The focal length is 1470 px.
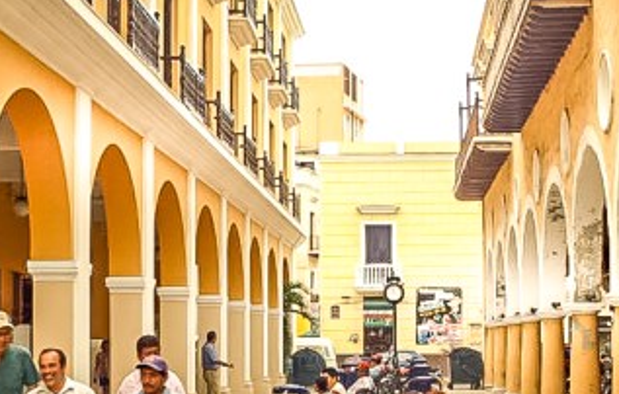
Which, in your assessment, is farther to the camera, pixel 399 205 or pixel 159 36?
pixel 399 205

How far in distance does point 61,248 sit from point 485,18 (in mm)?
26961

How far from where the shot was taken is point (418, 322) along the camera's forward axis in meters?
56.4

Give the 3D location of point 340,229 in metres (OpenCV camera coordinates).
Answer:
(1.23, 1.27, 58.15)

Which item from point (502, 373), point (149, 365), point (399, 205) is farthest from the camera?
point (399, 205)

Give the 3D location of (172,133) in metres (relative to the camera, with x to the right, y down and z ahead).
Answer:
(-1.95, -0.91, 21.04)

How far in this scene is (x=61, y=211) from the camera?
51.2 ft

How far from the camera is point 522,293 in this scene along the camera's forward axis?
31042 mm

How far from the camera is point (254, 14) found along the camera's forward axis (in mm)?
31803

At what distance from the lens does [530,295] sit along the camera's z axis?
30854 mm

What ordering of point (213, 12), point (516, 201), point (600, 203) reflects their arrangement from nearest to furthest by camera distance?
1. point (600, 203)
2. point (213, 12)
3. point (516, 201)

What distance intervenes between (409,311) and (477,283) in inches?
129

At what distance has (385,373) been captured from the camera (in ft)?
100

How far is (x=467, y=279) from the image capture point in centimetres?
5800

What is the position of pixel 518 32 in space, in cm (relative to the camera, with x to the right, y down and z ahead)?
(317, -250, 2231)

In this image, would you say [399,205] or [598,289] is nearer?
[598,289]

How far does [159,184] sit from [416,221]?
37.7 metres

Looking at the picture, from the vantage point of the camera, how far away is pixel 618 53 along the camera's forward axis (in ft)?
57.9

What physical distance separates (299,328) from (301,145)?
14.8 m

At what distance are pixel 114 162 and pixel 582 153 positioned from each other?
6762 millimetres

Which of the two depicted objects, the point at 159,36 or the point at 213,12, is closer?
the point at 159,36

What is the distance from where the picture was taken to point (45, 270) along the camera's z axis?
15685 millimetres

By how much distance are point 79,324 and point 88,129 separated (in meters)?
2.25
